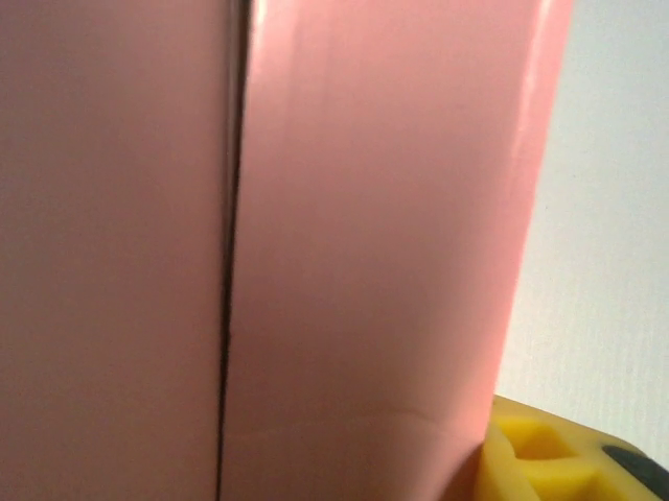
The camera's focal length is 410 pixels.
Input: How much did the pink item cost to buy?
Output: I can't tell its price from the photo.
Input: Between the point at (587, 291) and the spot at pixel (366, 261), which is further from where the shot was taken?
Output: the point at (587, 291)
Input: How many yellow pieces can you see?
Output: There is one yellow piece in view.
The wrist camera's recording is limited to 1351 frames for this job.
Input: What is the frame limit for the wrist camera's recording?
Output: 1351 frames
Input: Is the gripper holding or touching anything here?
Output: The yellow piece at the lower right seems to be right up against the pink surface, but I can't tell whether it's actually touching or holding it.
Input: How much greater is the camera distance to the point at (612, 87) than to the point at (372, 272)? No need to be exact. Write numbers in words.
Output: twenty-two centimetres
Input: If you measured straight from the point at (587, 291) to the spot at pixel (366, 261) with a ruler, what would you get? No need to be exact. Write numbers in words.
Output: twenty-four centimetres
